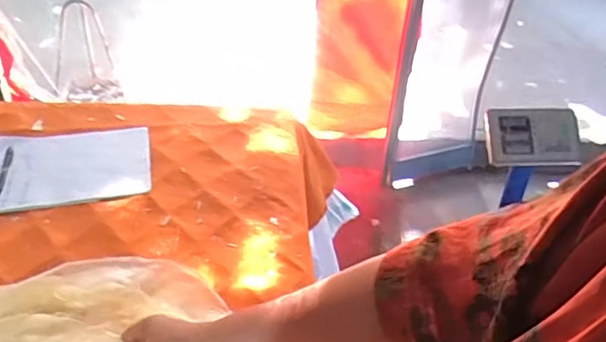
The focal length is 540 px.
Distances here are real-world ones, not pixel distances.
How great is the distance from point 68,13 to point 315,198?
158.2 cm

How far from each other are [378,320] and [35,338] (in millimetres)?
413

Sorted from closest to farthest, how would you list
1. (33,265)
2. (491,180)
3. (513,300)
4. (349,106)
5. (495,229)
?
1. (513,300)
2. (495,229)
3. (33,265)
4. (349,106)
5. (491,180)

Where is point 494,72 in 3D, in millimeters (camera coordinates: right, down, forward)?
(968, -496, 2744)

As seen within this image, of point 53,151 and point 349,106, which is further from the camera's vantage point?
point 349,106

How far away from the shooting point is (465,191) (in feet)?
7.58

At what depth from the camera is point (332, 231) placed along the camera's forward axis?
1.28 meters

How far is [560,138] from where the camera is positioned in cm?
142.3

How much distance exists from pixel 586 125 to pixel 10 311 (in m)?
2.38

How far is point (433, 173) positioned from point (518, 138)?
2.957 ft

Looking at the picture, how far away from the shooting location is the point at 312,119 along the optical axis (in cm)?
217.9

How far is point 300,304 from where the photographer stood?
477mm

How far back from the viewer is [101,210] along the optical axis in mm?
874

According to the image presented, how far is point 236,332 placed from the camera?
1.613 feet

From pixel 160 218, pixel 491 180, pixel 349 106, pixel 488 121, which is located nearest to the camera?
pixel 160 218

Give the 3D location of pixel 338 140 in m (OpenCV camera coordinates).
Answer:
(0.147, -0.126, 2.251)

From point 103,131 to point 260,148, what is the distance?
316 mm

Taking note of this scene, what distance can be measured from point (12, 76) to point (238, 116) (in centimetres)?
128.7

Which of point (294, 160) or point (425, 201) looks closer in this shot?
point (294, 160)

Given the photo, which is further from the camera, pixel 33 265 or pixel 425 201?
pixel 425 201

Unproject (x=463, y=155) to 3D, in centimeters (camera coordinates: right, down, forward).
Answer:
(68.6, -6.8, 231.6)

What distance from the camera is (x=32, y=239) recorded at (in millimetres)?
818

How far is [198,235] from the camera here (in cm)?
85.1
